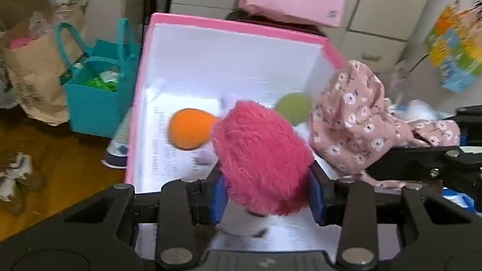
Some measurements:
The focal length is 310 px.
> Can you tell whether the pink pompom near (264, 159) is broader than 3 centimetres? True or false?
true
> Range to the pink pompom near (264, 159)? (Unit: centimeters) Roughly is fine. Say it as you would aloud.
thirteen centimetres
> distance camera the orange ball
(Unit: centimeters) Roughly is fine. Say it as you would aloud.
twenty-nine centimetres
> Roughly how far is the orange ball near (189, 129) from the pink pompom near (264, 159) in the actual scene? (Unit: centimeters) Roughly is fine. Say it as you would aloud.
seventeen centimetres
